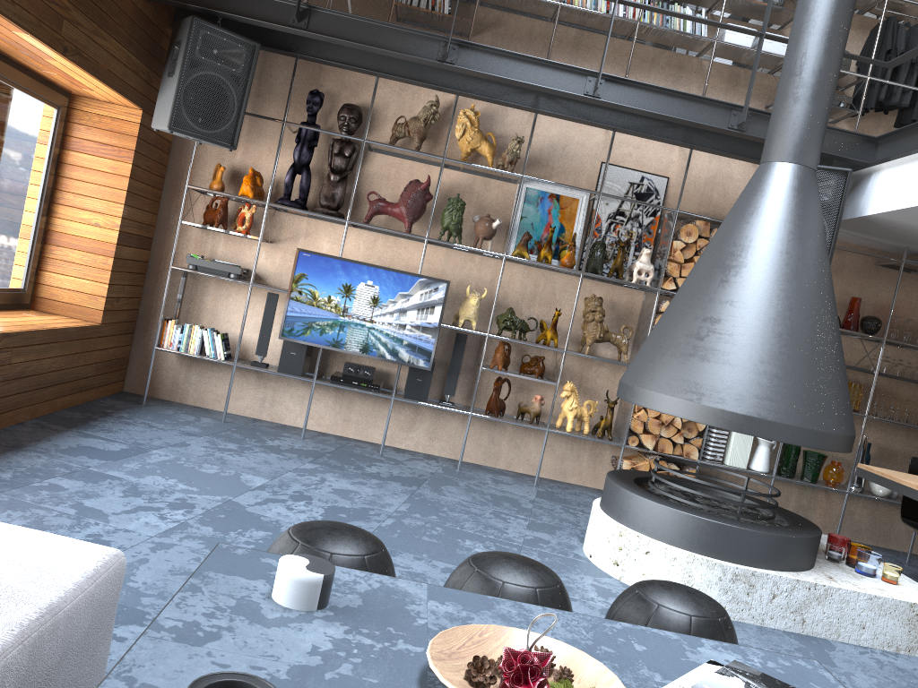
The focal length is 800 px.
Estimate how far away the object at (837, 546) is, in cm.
428.9
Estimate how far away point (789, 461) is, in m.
5.824
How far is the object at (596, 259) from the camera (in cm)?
578.0
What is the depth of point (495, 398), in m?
5.710
